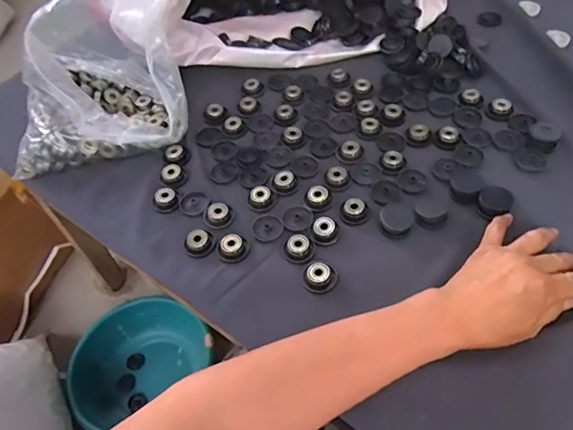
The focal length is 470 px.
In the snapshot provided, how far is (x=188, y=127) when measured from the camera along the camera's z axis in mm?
609

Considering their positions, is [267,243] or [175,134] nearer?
[267,243]

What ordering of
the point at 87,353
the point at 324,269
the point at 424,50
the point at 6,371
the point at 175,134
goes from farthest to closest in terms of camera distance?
1. the point at 87,353
2. the point at 6,371
3. the point at 424,50
4. the point at 175,134
5. the point at 324,269

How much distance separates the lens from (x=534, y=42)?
66.1 centimetres

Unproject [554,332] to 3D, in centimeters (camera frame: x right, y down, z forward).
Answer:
(22.8, 10.0, 40.3)

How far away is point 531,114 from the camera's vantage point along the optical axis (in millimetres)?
578

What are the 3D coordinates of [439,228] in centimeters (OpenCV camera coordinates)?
(15.9, 1.4, 49.1)

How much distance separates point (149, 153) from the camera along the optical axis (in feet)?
1.923

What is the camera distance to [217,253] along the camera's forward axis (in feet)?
1.614

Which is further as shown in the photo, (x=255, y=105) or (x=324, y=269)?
(x=255, y=105)

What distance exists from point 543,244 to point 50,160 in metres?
0.550

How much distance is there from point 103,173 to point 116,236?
0.325 feet

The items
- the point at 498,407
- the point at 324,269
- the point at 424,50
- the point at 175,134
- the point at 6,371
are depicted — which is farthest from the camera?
the point at 6,371

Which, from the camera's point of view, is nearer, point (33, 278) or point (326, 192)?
point (326, 192)

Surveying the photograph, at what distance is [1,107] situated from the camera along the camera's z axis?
2.327 ft

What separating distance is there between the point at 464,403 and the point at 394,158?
10.57 inches

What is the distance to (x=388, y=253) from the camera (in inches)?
18.97

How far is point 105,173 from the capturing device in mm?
583

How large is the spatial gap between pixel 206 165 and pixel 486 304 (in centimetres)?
34.7

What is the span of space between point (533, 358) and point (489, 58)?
420 mm

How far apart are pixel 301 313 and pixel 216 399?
162 millimetres

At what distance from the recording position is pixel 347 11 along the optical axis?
2.322ft

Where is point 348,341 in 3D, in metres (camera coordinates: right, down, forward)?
(0.047, 0.095, 0.356)
